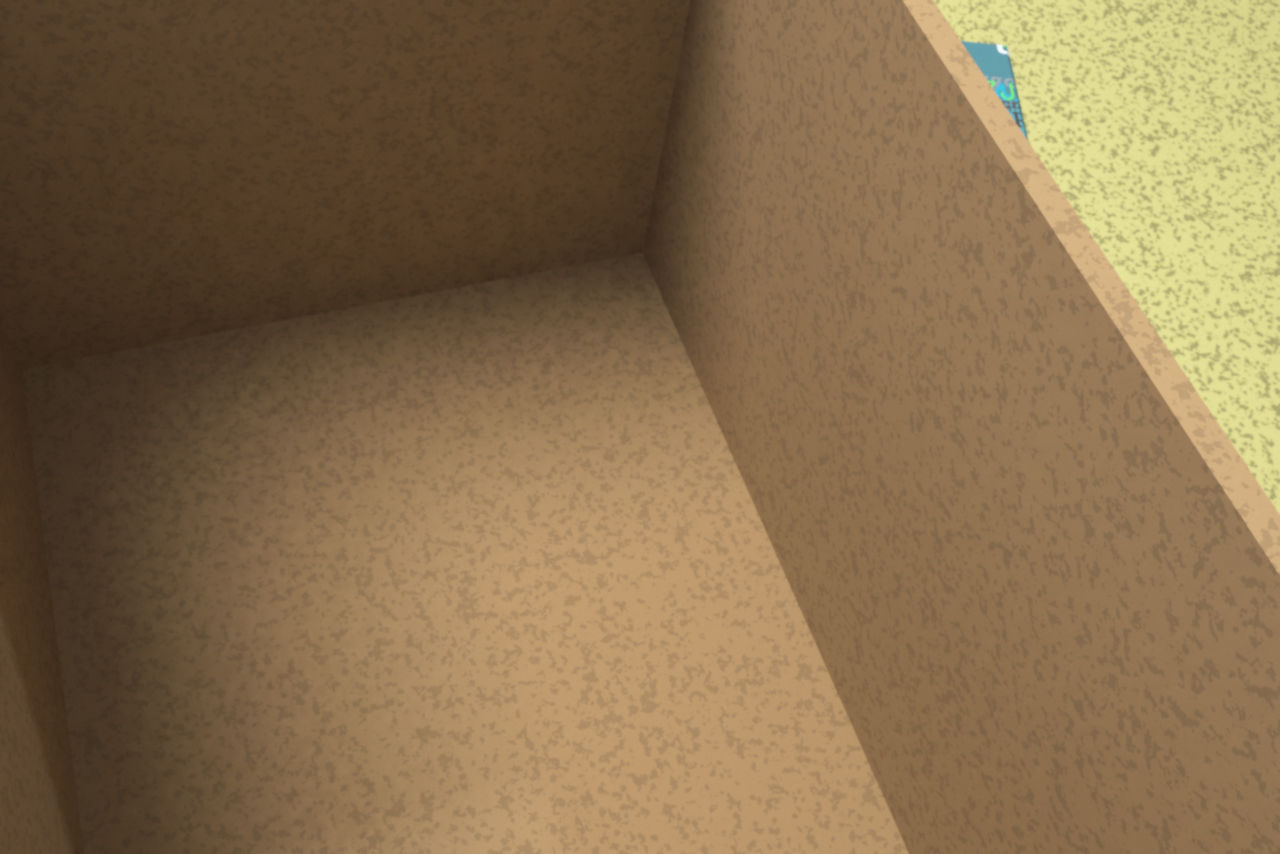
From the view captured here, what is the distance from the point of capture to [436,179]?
36.2 centimetres

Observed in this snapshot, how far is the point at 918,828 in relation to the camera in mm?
316

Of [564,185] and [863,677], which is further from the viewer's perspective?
[564,185]

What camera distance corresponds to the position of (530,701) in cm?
33.4

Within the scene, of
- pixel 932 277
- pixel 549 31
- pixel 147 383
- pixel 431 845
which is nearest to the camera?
pixel 932 277

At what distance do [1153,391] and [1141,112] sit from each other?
1.43 m

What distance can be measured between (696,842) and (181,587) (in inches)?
5.81

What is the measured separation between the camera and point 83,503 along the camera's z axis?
34.9 centimetres

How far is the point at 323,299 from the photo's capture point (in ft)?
1.27

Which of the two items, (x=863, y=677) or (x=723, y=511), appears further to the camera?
(x=723, y=511)

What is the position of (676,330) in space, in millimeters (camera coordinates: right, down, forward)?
(11, -30, 406)

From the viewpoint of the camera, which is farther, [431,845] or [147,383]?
[147,383]

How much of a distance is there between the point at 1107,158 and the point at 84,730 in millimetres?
1354

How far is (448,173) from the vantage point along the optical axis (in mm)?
362

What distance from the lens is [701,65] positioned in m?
0.34

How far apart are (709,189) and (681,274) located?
0.04 meters

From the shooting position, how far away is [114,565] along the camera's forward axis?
34.1 cm

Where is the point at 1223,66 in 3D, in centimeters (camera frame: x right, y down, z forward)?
(69.8, -43.1, 155.8)

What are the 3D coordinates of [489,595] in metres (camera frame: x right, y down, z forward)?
(-0.040, 0.045, 0.349)

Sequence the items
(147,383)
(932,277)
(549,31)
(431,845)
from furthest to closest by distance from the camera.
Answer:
(147,383)
(549,31)
(431,845)
(932,277)

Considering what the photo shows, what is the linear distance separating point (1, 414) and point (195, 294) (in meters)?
0.07

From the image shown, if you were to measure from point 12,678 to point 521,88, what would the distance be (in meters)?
0.19

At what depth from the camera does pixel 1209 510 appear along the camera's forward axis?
0.19m
